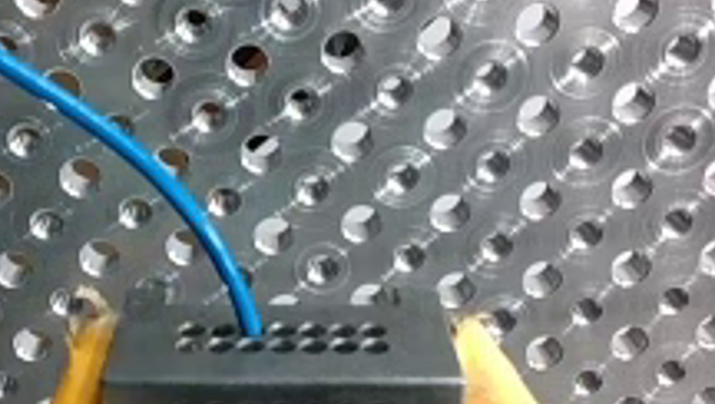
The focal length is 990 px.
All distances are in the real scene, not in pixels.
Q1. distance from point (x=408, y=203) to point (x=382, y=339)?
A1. 10 centimeters

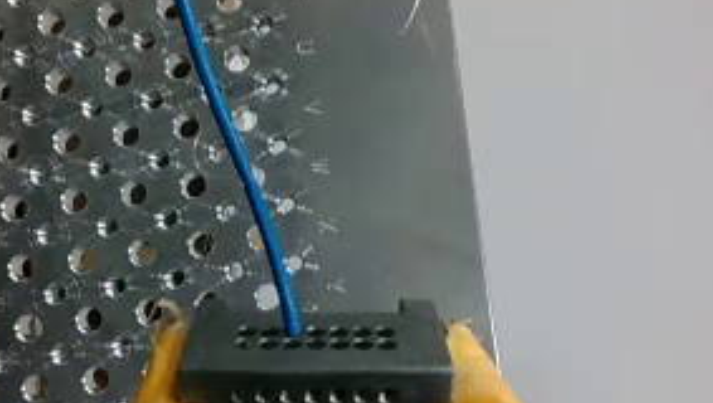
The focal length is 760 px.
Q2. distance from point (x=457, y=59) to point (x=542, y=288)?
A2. 8 centimeters

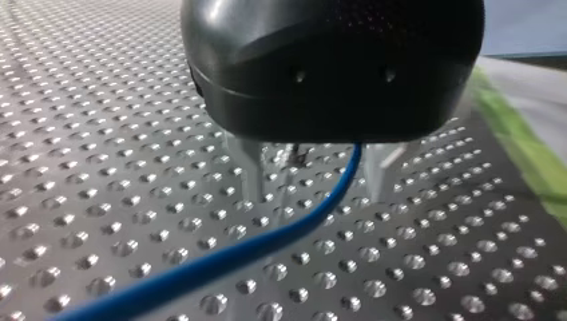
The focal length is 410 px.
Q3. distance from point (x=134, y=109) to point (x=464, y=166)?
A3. 22 centimeters

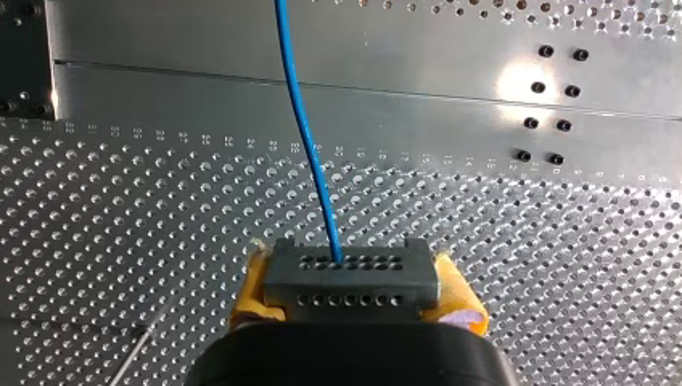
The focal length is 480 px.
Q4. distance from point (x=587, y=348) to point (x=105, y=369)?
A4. 50 centimeters

